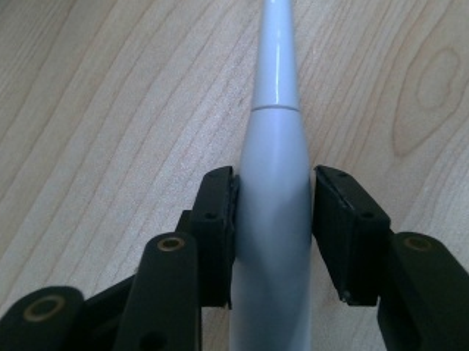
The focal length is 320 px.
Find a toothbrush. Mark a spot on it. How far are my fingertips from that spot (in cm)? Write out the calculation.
Where the fingertips would meet: at (270, 193), depth ≈ 11.2 cm
Toothbrush: at (272, 190), depth ≈ 8.7 cm
Ahead = object depth - fingertip depth = 8.7 - 11.2 = -2.5 cm
Right of the fingertips ≈ -0.2 cm
Down from the fingertips ≈ -0.2 cm
Distance = √(ahead² + right² + down²) = √((-2.5)² + (-0.2)² + (-0.2)²) = 2.5 cm
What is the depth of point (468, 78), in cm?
11.3
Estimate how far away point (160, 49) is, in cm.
11.5
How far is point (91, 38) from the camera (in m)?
0.12
